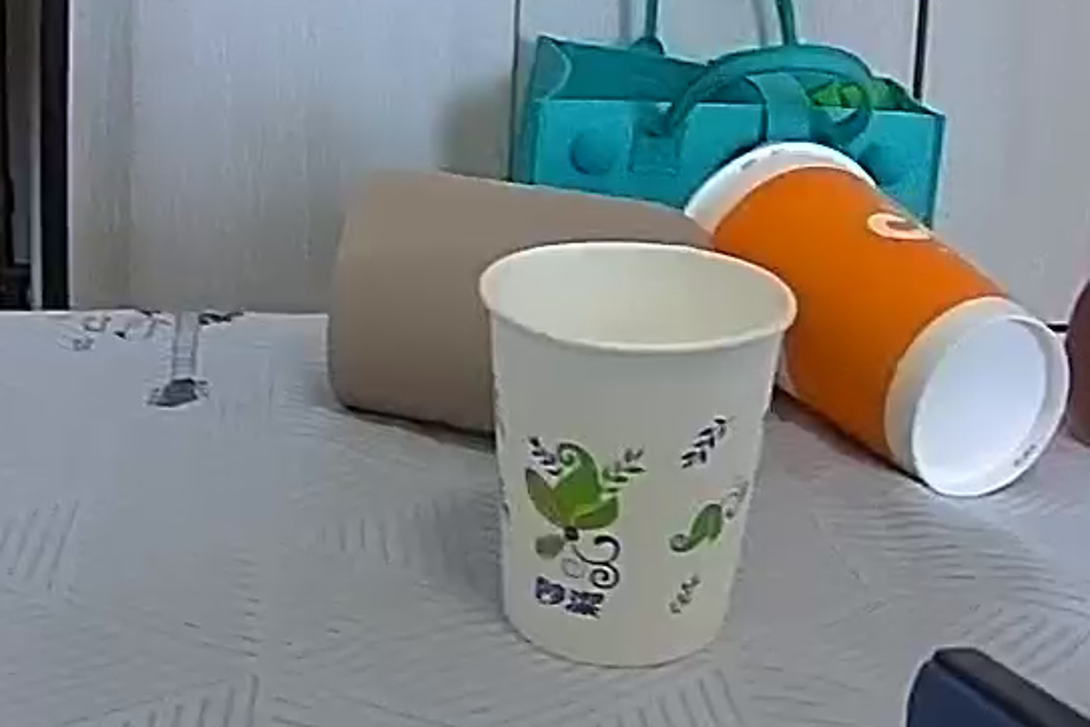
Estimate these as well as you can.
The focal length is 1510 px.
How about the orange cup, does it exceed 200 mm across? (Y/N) N
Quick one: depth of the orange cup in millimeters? 415 mm
